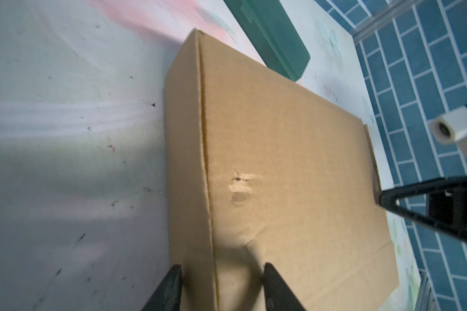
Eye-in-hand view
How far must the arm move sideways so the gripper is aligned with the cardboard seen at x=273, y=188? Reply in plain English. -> Probably 37 mm right.
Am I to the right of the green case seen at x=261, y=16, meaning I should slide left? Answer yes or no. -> No.
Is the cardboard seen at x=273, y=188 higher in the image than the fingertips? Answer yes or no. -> Yes.
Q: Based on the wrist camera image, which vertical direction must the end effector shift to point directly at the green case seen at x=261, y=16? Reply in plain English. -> I'd say up.
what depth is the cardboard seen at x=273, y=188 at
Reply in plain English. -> Around 117 mm.
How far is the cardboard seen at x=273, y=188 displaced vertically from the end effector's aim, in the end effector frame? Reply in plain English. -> About 25 mm up.
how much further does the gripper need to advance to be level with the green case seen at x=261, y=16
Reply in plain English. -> 203 mm along the approach axis.
